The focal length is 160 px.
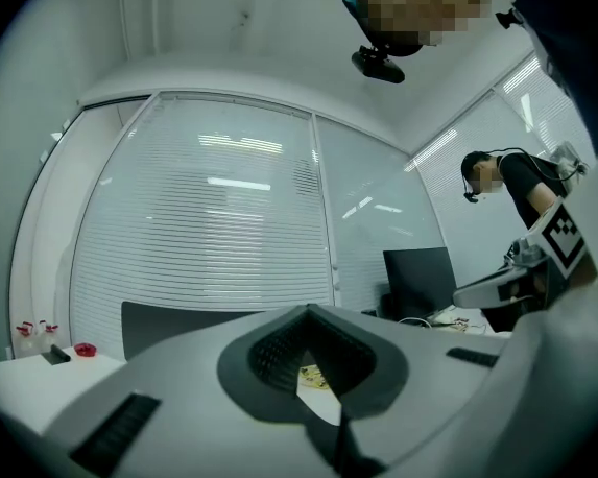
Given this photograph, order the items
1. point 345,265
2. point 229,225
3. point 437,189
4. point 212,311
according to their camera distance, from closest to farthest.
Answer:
point 212,311 → point 229,225 → point 345,265 → point 437,189

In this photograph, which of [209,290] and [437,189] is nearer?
[209,290]

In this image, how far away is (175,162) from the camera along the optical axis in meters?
0.615

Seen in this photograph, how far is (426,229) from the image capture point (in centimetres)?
110.9

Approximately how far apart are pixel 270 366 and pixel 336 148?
121.2 cm

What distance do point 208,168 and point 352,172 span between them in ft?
2.840

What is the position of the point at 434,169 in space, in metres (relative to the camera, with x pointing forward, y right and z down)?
(1.219, 1.393, -0.702)

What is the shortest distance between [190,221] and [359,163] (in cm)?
112.0

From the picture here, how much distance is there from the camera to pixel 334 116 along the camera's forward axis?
1109mm

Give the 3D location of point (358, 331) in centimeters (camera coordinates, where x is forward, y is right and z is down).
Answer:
(6.6, 2.7, 4.4)

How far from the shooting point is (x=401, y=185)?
1.160 metres

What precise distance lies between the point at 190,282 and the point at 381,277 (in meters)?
0.903

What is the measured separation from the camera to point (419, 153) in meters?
1.353

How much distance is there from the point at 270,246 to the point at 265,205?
19.9cm

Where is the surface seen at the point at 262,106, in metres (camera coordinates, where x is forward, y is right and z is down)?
(0.928, -0.277, -0.963)

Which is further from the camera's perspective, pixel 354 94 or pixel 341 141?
pixel 354 94

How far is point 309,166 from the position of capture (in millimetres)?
874

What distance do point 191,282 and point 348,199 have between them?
2.861 feet

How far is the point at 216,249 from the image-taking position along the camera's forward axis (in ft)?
1.906

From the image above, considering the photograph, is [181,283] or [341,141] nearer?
[181,283]

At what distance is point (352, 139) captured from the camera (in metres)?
1.121

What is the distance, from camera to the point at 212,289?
534mm

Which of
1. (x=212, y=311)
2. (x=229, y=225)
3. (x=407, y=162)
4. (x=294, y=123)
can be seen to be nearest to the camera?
(x=212, y=311)
